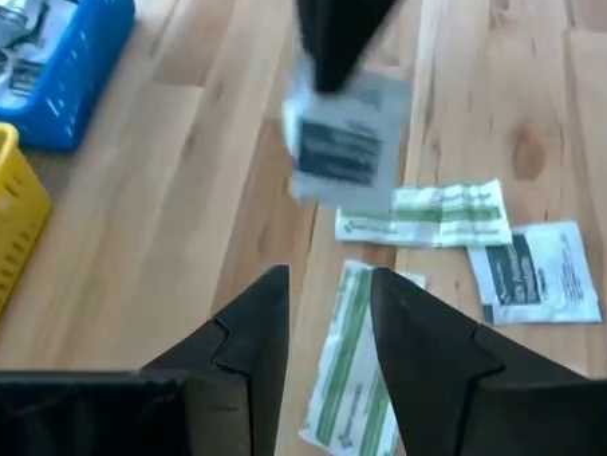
<question>which direction should the robot hand go, and how much, to face the slotted blue bin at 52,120 straight on
(Unit: centimetres) Reply in plain English.</question>
<answer>Just 14.3cm to the left and 2.5cm up.</answer>
<question>If the gripper moves 6cm in the direction it points, is it still short of the slotted blue bin, or not? (yes/no)</question>
<answer>Yes</answer>
<question>how far forward along the gripper's axis is the green-and-white strip packet at 445,216 relative to the finger tips
(Unit: centimetres) Reply in plain English.</question>
<answer>Around 11.5cm forward.</answer>
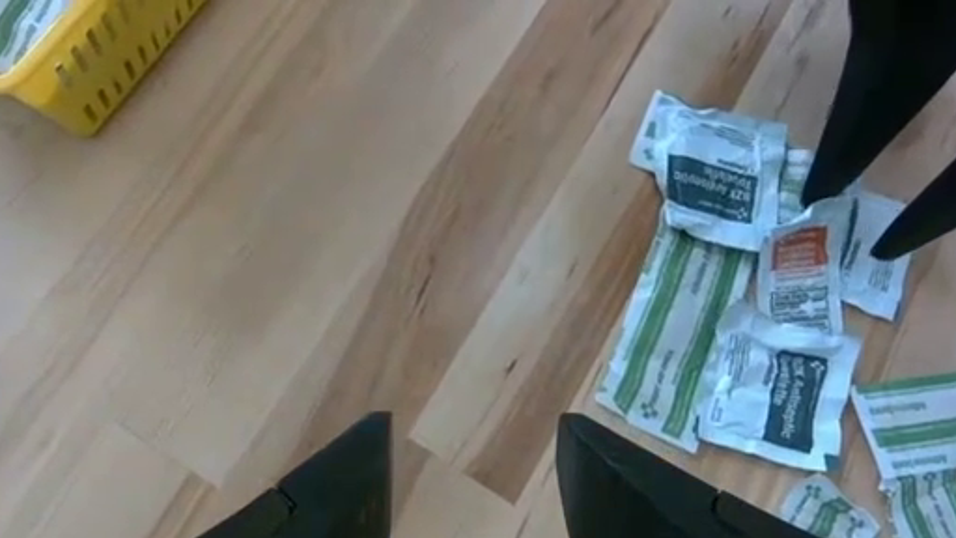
<question>which direction should the robot hand go, and how much, to face the yellow bin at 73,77 straight on
(Unit: centimetres) Reply in plain English.</question>
<answer>Just 11.9cm to the left and 6.9cm up.</answer>
<question>If the gripper moves 15cm in the direction it points, is it still short of the yellow bin, or not? (yes/no)</question>
<answer>No</answer>
<question>how far forward along the gripper's axis is the green-and-white strip packet at 936,419 relative to the finger tips
(Unit: centimetres) Reply in plain English.</question>
<answer>Around 10.8cm forward.</answer>
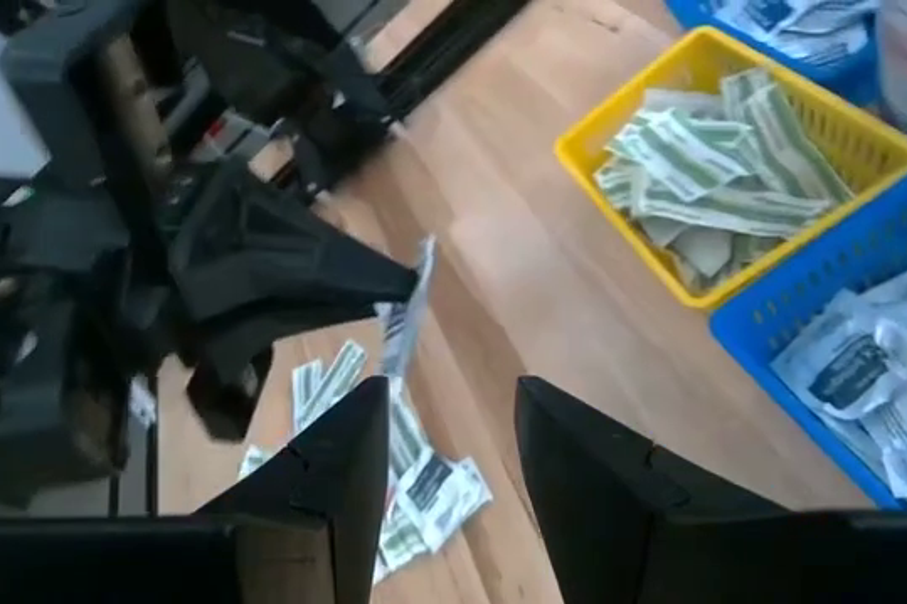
<question>If the gripper moves 6cm in the direction it points, is it still short of the slotted blue bin at 880,241, or not? (yes/no)</question>
<answer>Yes</answer>
